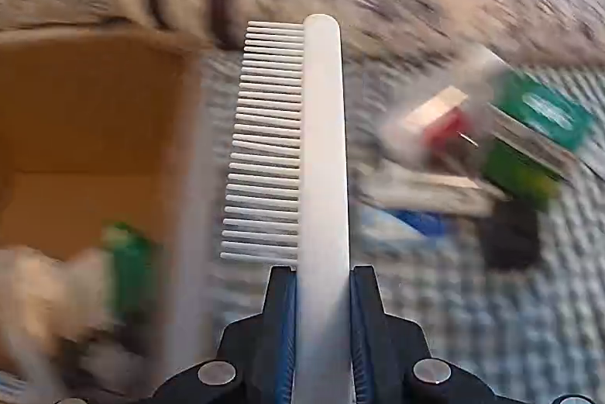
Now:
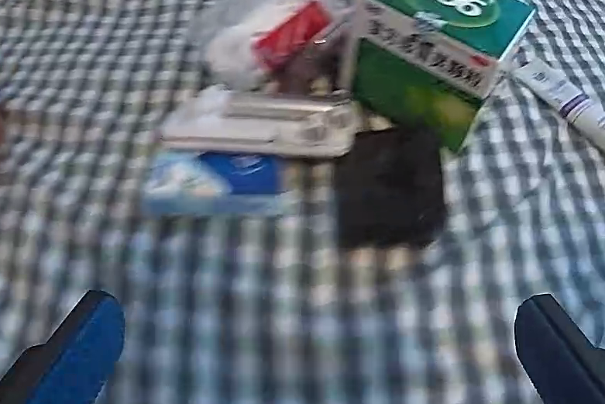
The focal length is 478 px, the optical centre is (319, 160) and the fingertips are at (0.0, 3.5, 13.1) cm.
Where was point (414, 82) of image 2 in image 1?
[522, 165]
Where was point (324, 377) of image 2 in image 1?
[482, 347]
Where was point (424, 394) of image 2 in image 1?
[538, 356]
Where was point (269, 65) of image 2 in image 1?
[432, 152]
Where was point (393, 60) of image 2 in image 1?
[510, 150]
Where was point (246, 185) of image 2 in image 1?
[424, 231]
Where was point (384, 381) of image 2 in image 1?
[516, 349]
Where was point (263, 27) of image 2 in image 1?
[426, 124]
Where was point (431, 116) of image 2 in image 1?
[531, 187]
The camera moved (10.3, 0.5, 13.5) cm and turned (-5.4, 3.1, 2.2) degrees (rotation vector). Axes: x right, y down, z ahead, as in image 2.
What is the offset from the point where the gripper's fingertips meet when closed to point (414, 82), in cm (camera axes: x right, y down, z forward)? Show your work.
In image 1: (522, 165)
Lens distortion: too large to triangulate
Depth ≈ 26.4 cm
Right of the camera ≈ 5.4 cm
Down from the camera ≈ -4.4 cm
Offset = (right, down, depth) − fingertips = (5.4, -4.4, 26.4) − (0.0, 3.5, 13.1) = (5.4, -7.9, 13.3) cm
Between the fingers? no
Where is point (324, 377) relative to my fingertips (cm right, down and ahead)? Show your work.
In image 1: (482, 347)
Lens distortion: too large to triangulate
Depth ≈ 19.4 cm
Right of the camera ≈ 0.2 cm
Down from the camera ≈ 9.5 cm
Offset = (right, down, depth) − fingertips = (0.2, 9.5, 19.4) − (0.0, 3.5, 13.1) = (0.2, 6.0, 6.3) cm
Between the fingers? no
